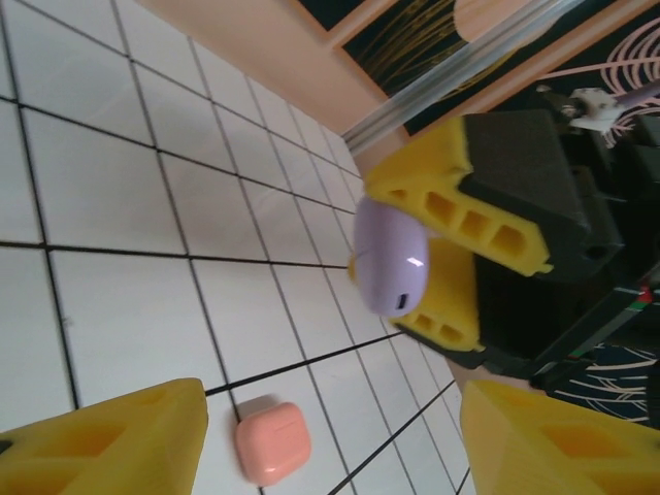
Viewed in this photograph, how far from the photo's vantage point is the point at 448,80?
2.578 feet

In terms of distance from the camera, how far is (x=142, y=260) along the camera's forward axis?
27.2cm

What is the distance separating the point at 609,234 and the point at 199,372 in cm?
23.9

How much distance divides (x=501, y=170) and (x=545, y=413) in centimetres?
7.3

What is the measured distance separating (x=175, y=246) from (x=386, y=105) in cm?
64.3

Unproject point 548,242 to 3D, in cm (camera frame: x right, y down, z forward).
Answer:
(6.5, -0.2, 11.9)

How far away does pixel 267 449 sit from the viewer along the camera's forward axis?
0.256 meters

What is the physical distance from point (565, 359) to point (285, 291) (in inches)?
10.74

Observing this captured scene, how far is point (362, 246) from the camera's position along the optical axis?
0.149 m

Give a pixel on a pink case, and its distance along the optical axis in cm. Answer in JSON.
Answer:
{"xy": [272, 441], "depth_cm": 26.1}

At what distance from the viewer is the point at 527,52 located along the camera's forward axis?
73.2 centimetres

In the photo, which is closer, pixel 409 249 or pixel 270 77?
pixel 409 249

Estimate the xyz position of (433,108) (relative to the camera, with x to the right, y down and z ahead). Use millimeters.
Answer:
(211, -282, 812)

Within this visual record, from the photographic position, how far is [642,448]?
0.062m

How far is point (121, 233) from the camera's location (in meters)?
0.267

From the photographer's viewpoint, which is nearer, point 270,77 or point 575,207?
point 575,207

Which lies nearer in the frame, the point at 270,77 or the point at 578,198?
the point at 578,198

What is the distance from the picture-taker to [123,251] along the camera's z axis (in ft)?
0.858
